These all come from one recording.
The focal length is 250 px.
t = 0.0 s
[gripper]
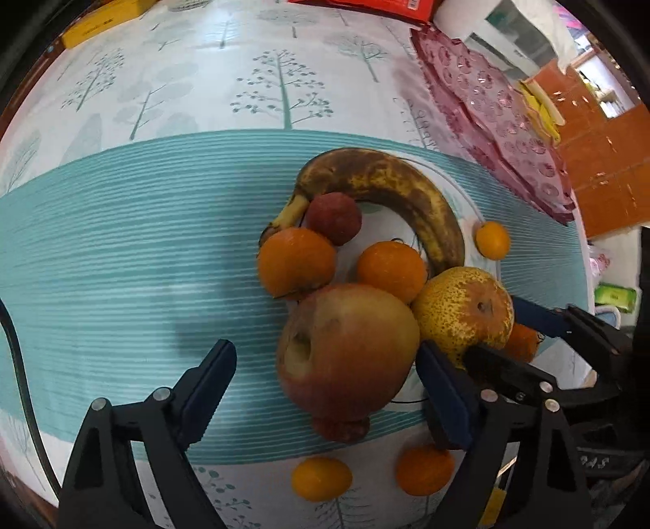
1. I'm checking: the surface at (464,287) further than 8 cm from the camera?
Yes
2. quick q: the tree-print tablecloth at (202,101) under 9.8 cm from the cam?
No
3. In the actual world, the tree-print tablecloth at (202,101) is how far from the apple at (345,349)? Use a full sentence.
The vector from the tree-print tablecloth at (202,101) to the apple at (345,349) has a length of 20.9 cm.
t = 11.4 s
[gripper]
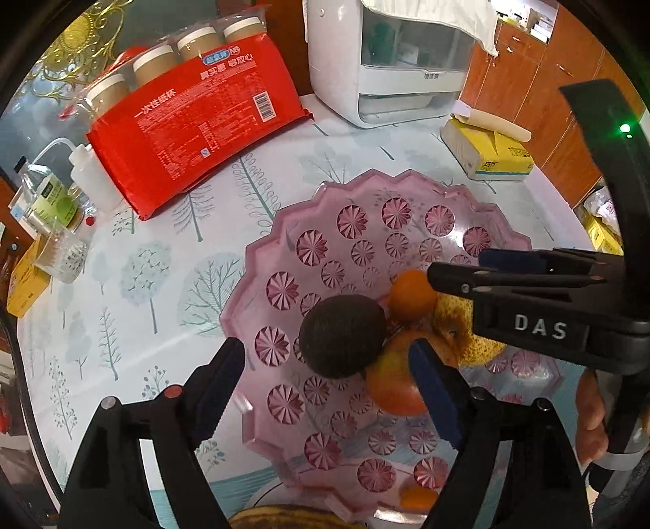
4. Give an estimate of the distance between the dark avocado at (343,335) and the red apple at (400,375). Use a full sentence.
Measured in 3D, the distance from the dark avocado at (343,335) to the red apple at (400,375) is 4.7 cm.
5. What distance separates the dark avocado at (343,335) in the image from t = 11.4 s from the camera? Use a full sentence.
The z-distance from the camera to the dark avocado at (343,335) in the image from t = 11.4 s is 15.7 cm.
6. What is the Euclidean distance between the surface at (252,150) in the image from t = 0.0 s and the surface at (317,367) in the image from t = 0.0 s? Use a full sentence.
The real-world distance between the surface at (252,150) in the image from t = 0.0 s and the surface at (317,367) in the image from t = 0.0 s is approximately 14.8 cm.
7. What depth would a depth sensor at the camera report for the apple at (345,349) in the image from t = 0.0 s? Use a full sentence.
Judging by eye, the apple at (345,349) in the image from t = 0.0 s is 8.6 cm from the camera.
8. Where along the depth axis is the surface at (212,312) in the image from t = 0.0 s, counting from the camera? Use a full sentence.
The camera depth at the surface at (212,312) in the image from t = 0.0 s is 13.4 cm.
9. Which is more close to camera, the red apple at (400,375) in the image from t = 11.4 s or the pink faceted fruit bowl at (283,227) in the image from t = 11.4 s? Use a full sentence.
In the comparison between the red apple at (400,375) in the image from t = 11.4 s and the pink faceted fruit bowl at (283,227) in the image from t = 11.4 s, the closer to the camera is the red apple.
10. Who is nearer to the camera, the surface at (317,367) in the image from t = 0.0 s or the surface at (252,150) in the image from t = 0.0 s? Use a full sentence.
Of the surface at (317,367) in the image from t = 0.0 s and the surface at (252,150) in the image from t = 0.0 s, the one in front from the camera's view is the surface at (317,367) in the image from t = 0.0 s.
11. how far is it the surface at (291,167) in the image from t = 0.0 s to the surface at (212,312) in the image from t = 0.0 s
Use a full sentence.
The surface at (291,167) in the image from t = 0.0 s and the surface at (212,312) in the image from t = 0.0 s are 10.8 cm apart.
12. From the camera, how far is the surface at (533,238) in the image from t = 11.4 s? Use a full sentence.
Relative to the camera, the surface at (533,238) in the image from t = 11.4 s sits at a depth of 25.9 cm.
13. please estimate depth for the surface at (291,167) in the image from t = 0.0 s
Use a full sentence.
In camera coordinates, the surface at (291,167) in the image from t = 0.0 s has a depth of 16.1 cm.
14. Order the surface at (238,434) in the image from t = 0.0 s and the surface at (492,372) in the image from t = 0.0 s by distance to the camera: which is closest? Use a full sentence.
Looking at the surface at (238,434) in the image from t = 0.0 s and the surface at (492,372) in the image from t = 0.0 s, the camera sits closer to the surface at (492,372) in the image from t = 0.0 s.
